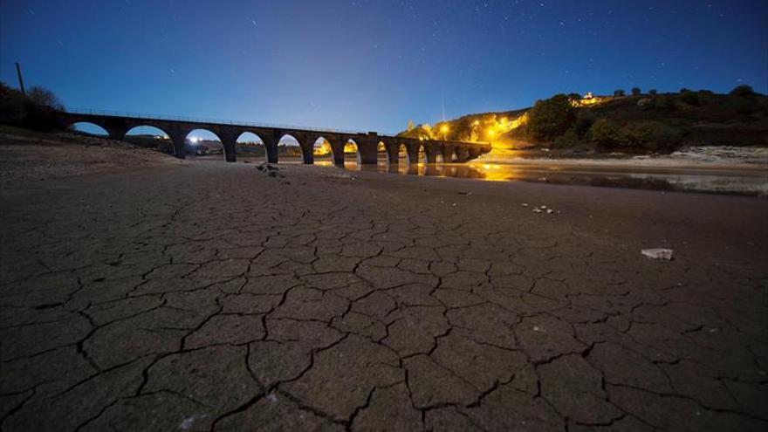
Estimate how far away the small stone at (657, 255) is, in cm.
311.7
